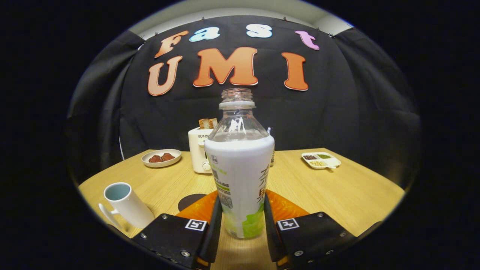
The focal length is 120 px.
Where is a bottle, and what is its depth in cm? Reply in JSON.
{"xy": [239, 143], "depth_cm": 8.1}
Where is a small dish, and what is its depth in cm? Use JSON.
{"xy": [175, 153], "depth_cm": 52.4}
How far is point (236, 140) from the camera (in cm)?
8.3
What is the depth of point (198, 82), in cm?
54.3
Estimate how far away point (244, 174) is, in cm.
8.6
